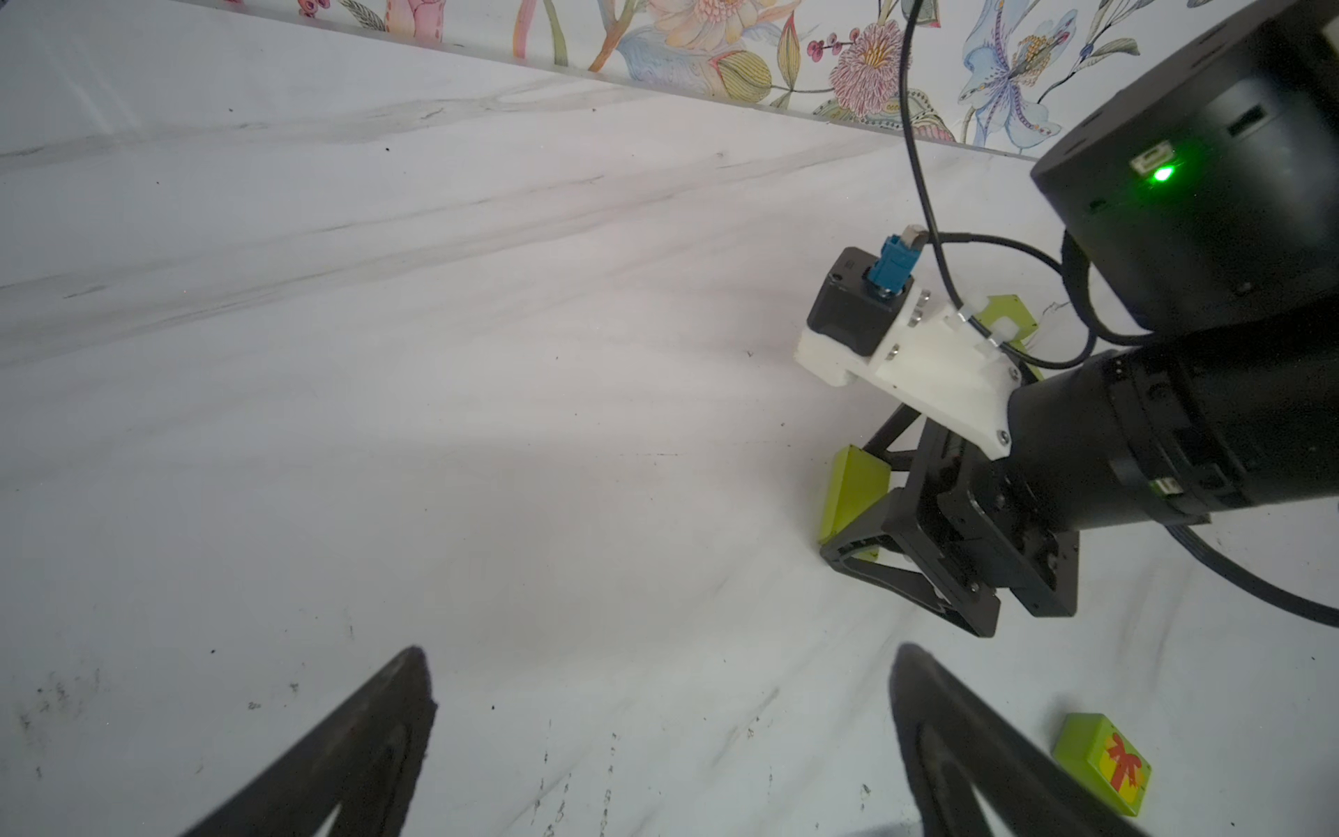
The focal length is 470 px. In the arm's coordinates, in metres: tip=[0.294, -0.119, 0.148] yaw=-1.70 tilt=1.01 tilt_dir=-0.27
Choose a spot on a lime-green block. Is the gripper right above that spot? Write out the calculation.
Lime-green block: at (1095, 754)
Going straight down, the gripper lands at: (587, 693)
Error right in the image ≈ 0.251 m
Error up in the image ≈ -0.026 m
Image right, in the arm's axes = (cos(yaw), sin(yaw)) = (cos(-1.70), sin(-1.70)) = (-0.129, -0.992)
Image up, in the arm's axes = (-sin(yaw), cos(yaw)) = (0.992, -0.129)
Move = error right · image right + error up · image up = 0.251 · (-0.129, -0.992) + (-0.026) · (0.992, -0.129) = (-0.058, -0.246) m
New position = tip + move = (0.294, -0.119) + (-0.058, -0.246) = (0.236, -0.365) m
Distance to move = √((-0.058)² + (-0.246)²) = 0.253 m
Lined up (within 0.02 m)? 0.253 ≥ 0.02, so no
